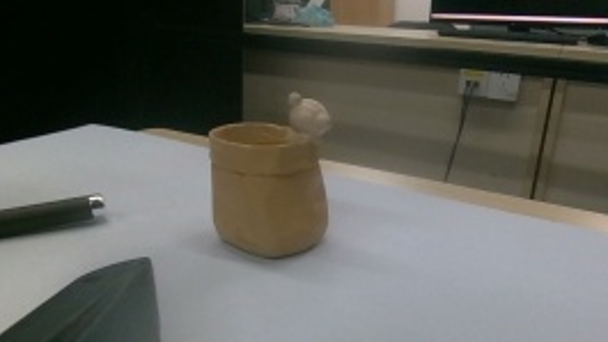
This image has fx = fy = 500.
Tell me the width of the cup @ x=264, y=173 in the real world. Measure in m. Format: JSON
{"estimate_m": 0.076}
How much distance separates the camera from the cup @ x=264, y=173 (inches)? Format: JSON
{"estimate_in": 12.6}
